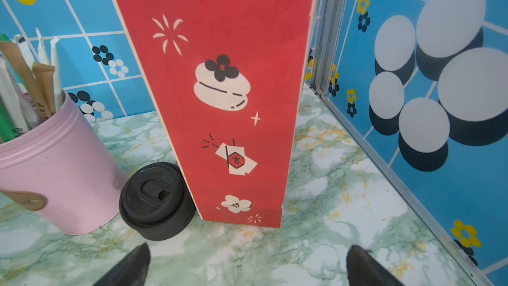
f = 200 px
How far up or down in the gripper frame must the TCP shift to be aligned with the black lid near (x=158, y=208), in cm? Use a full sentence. The TCP, moving up or down in the gripper's frame to center on the black lid near (x=158, y=208), needs to go 9.2 cm down.
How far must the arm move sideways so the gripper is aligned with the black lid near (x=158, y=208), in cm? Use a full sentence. The left/right gap between the gripper fingers and the black lid near (x=158, y=208) measures 10.3 cm to the left.
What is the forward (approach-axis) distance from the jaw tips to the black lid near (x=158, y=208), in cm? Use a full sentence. The fingertips would come level with the black lid near (x=158, y=208) after a forward move of 12.4 cm.
